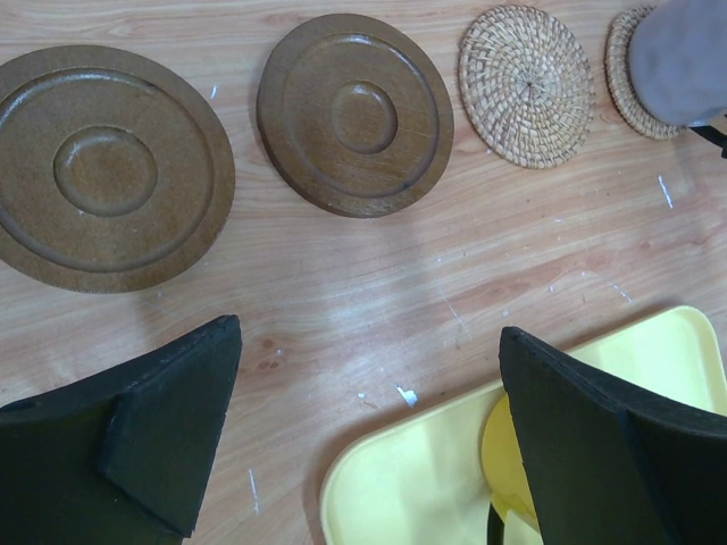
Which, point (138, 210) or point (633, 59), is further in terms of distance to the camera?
point (633, 59)

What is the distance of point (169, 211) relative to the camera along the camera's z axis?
0.20 meters

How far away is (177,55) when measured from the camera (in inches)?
8.44

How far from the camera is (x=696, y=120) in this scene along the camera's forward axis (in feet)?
1.00

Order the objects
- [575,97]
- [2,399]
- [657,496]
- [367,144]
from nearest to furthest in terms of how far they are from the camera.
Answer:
1. [657,496]
2. [2,399]
3. [367,144]
4. [575,97]

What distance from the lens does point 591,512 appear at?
86mm

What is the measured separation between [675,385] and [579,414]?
296 mm

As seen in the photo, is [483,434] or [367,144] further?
[483,434]

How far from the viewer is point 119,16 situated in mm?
206

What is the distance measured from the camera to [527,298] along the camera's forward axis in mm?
281

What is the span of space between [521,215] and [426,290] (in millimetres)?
84

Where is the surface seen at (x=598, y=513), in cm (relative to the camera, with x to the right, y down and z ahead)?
(4.3, 4.5, 8.3)

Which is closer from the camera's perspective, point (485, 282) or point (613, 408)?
point (613, 408)

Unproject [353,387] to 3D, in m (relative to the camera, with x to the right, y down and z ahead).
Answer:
(-0.009, 0.060, 0.239)

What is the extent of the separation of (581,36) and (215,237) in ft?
0.93

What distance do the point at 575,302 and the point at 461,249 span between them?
0.306 ft

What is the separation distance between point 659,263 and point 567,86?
0.15 metres

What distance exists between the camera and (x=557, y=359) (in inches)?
4.26

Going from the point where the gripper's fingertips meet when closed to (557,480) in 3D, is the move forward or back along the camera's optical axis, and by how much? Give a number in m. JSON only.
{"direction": "back", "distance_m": 0.048}

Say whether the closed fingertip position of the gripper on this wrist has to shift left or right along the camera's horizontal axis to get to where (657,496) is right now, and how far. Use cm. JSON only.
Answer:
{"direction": "right", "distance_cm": 4.4}

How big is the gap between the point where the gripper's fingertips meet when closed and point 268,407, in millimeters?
101

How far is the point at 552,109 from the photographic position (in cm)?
28.8

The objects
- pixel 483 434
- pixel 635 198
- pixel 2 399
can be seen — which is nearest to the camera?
pixel 2 399

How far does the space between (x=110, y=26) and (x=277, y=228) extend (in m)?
0.12

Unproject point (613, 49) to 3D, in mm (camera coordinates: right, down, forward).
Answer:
(173, -161, 311)

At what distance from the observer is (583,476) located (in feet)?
0.29

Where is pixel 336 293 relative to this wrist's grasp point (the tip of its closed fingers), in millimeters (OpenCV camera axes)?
(-17, -9, 88)
